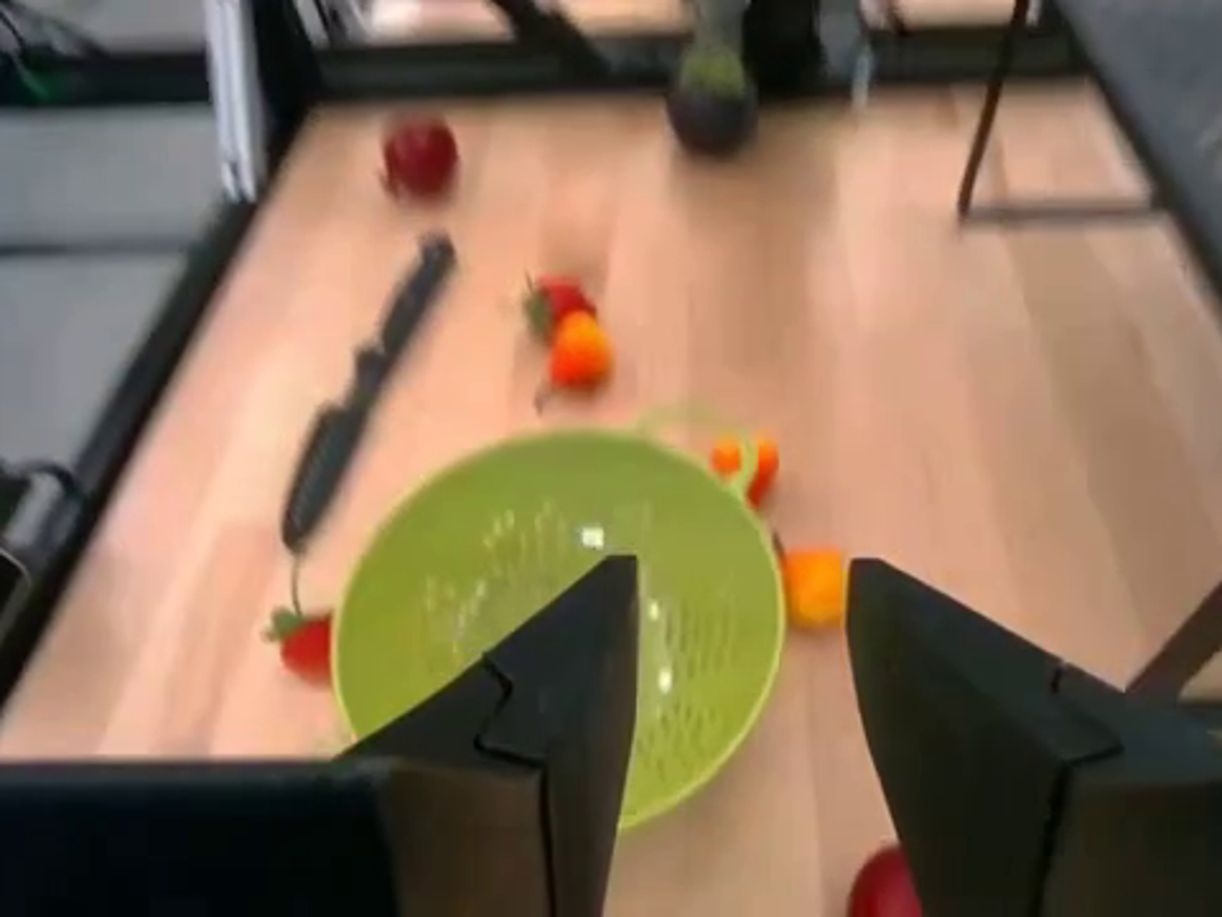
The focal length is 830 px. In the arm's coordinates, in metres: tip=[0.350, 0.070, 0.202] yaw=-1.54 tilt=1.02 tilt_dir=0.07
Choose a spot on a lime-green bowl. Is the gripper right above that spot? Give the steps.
Lime-green bowl: pixel (566, 497)
Spot straight below the gripper: (744, 904)
Offset right in the image: about -0.065 m
Offset up in the image: about 0.138 m
Image right, in the arm's axes = (cos(yaw), sin(yaw)) = (cos(-1.54), sin(-1.54)) = (0.031, -1.000)
Image up, in the arm's axes = (-sin(yaw), cos(yaw)) = (1.000, 0.031)
Move = offset right * image right + offset up * image up = -0.065 * (0.031, -1.000) + 0.138 * (1.000, 0.031) = (0.136, 0.069) m
New position = tip + move = (0.350, 0.070) + (0.136, 0.069) = (0.486, 0.139) m
Length of the move = sqrt(0.136^2 + 0.069^2) = 0.153 m
Lined up (within 0.02 m)? 0.153 >= 0.02, so no
